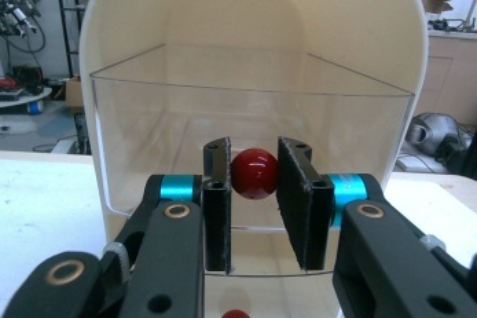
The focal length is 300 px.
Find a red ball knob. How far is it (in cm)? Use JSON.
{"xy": [254, 165], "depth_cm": 9.4}
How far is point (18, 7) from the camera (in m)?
2.29
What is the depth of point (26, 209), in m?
0.28
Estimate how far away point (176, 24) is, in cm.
24.0
